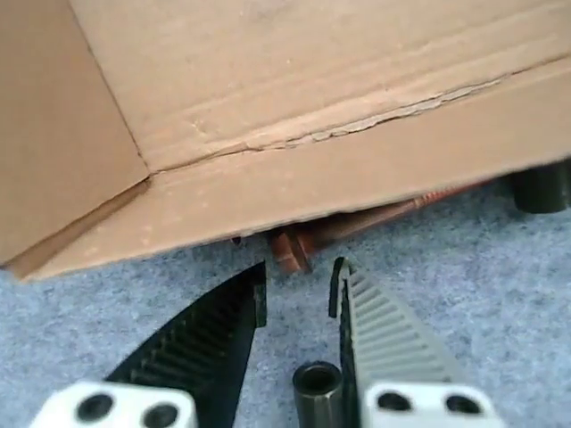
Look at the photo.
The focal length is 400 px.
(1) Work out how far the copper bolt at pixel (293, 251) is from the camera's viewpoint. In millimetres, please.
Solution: 110 mm
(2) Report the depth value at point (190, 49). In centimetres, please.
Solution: 10.0 cm
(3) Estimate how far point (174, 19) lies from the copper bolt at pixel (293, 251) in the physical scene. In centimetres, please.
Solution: 6.5 cm
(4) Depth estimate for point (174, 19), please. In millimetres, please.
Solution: 97 mm
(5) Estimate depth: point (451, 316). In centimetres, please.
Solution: 13.2 cm
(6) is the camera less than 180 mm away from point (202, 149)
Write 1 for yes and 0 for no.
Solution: 1
